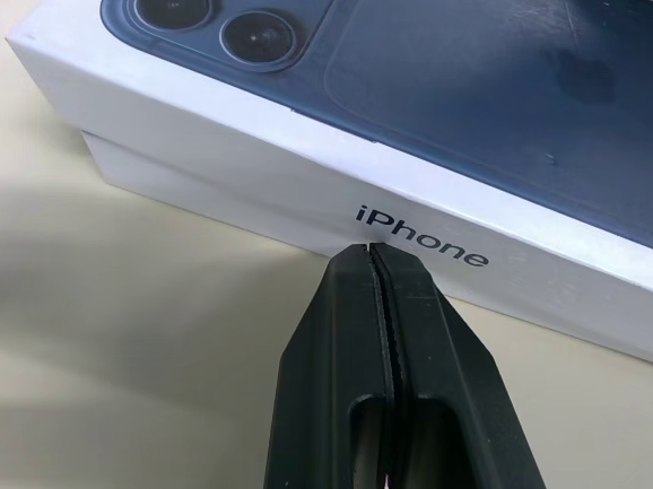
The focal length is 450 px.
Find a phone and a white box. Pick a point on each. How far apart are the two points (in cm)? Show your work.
Phone: pixel (547, 40), depth ≈ 10.2 cm
White box: pixel (177, 138), depth ≈ 8.8 cm
Difference across the image ≈ 8.4 cm
Depth difference = 10.2 − 8.8 = 1.4 cm
Distance = √(difference across the image² + depth difference²) = √(8.4² + 1.4²) = 8.5 cm
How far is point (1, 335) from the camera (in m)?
0.096
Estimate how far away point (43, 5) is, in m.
0.084
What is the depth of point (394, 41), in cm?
9.2
